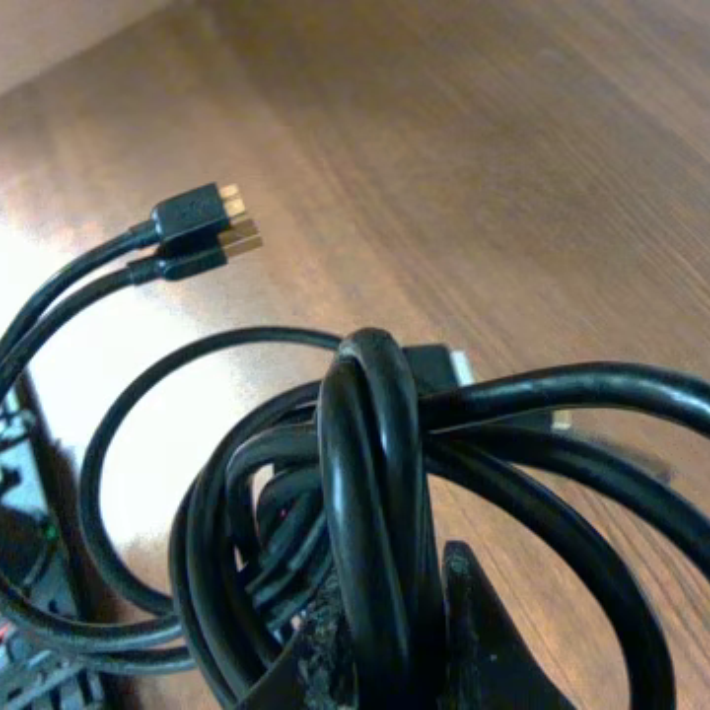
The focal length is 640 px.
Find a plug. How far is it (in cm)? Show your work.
Position in the image: (206, 233)
Edges: (174, 198), (201, 270)
Apparent size = √((201 − 174)² + (270 − 198)²) = 77 px
Real size ≈ 2.3 cm
Depth = focal length × real size / apparent size = 640 × 2.3 / 77 = 19.1 cm
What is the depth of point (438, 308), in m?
0.519
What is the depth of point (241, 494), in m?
0.130
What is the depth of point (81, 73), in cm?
73.3
